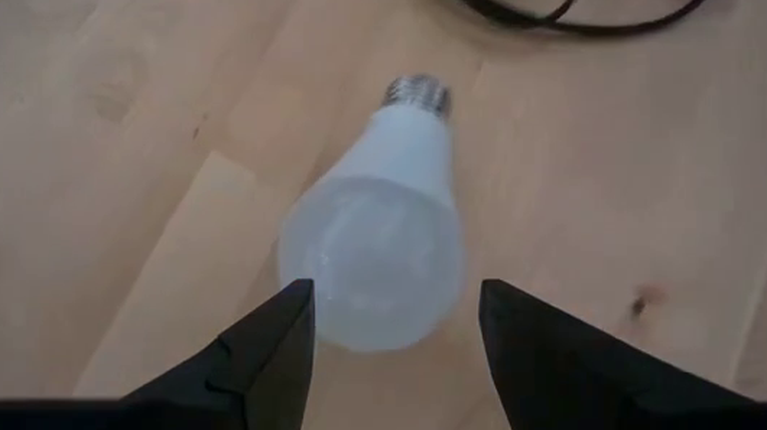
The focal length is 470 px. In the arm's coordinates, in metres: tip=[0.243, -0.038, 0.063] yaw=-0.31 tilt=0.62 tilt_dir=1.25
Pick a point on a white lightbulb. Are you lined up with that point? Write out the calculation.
White lightbulb: at (379, 231)
Going straight down, the gripper lands at: (391, 307)
Offset right in the image ≈ -0.004 m
Offset up in the image ≈ 0.020 m
Image right, in the arm's axes = (cos(yaw), sin(yaw)) = (cos(-0.31), sin(-0.31)) = (0.952, -0.305)
Image up, in the arm's axes = (-sin(yaw), cos(yaw)) = (0.305, 0.952)
Move = offset right × image right + offset up × image up = -0.004 × (0.952, -0.305) + 0.020 × (0.305, 0.952) = (0.002, 0.020) m
Target = tip + move = (0.243, -0.038) + (0.002, 0.020) = (0.245, -0.018) m
Length of the move = √(0.002² + 0.020²) = 0.02010 m
Lined up (within 0.02 m)? 0.02010 ≥ 0.02, so no
